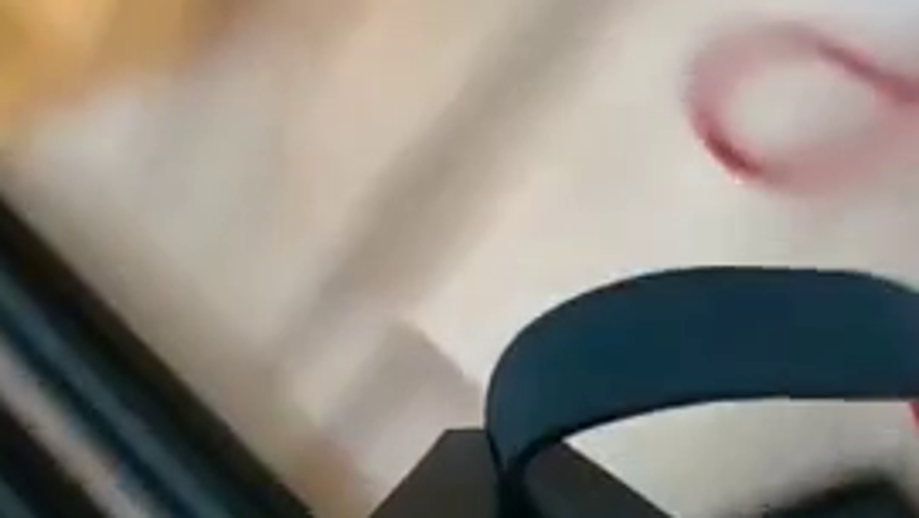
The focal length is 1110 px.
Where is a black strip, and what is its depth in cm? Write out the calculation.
Position in the image: (199, 478)
Edges: (76, 426), (152, 353)
Size in the image = sqrt((152 - 76)^2 + (426 - 353)^2) = 105 px
Physical size: about 2.5 cm
Distance from the camera = focal length * physical size / size in the image = 1110 * 2.5 / 105 = 26.4 cm
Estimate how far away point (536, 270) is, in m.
0.21
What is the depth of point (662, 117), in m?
0.19
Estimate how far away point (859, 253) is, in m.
0.18
